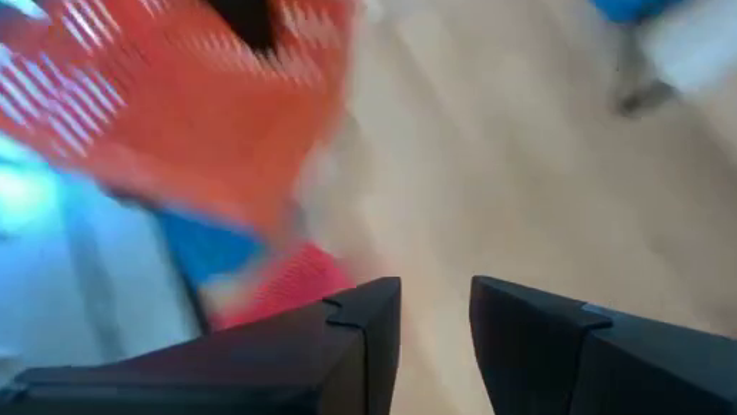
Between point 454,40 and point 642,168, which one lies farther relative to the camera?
point 454,40

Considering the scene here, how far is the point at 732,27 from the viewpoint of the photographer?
258 mm

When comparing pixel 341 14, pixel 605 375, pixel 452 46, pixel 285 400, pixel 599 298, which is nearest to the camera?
pixel 285 400

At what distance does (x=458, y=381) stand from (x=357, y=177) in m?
0.256

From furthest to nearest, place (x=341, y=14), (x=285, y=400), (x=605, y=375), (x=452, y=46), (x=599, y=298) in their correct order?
(x=452, y=46)
(x=599, y=298)
(x=341, y=14)
(x=605, y=375)
(x=285, y=400)

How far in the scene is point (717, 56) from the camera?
0.870 ft

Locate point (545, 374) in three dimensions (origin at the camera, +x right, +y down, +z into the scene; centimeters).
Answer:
(2.7, 2.6, 6.8)

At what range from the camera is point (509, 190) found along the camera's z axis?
46.6 cm

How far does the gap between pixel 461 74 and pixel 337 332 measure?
1.629 ft

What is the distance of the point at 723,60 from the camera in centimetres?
26.4

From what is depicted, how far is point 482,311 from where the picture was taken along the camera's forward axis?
0.097 metres

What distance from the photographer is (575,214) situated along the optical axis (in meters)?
0.431

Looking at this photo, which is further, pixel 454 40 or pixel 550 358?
pixel 454 40

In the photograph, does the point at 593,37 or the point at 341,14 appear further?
the point at 593,37

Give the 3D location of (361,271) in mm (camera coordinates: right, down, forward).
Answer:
(-7, 73, 527)

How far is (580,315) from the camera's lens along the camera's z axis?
68 millimetres

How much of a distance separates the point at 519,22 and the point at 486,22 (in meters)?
0.037

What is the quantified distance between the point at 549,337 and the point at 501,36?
494 mm

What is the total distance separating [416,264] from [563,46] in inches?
10.80

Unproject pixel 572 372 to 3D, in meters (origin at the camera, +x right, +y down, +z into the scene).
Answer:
(0.028, 0.023, 0.062)

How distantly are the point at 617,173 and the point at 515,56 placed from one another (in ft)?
0.546

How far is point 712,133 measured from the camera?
1.282 ft

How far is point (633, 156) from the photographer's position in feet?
1.369
